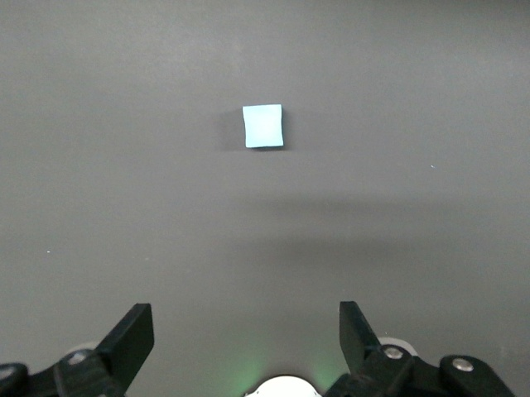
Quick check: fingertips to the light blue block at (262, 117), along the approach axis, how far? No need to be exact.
About 33 cm along the axis.
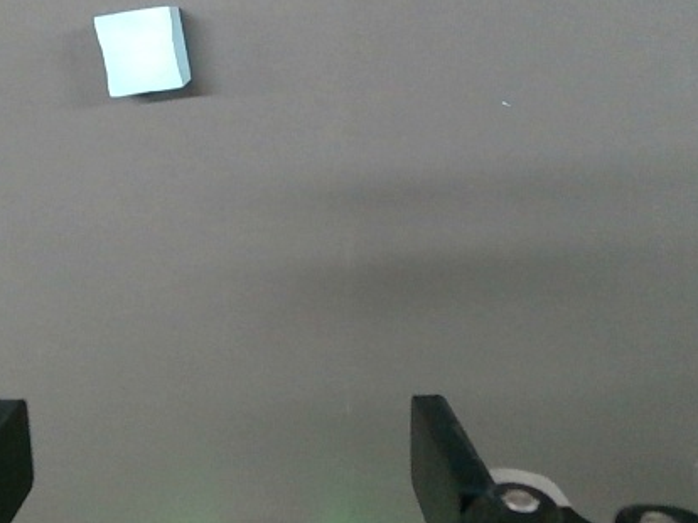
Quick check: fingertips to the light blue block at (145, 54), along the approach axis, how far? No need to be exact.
About 35 cm along the axis.
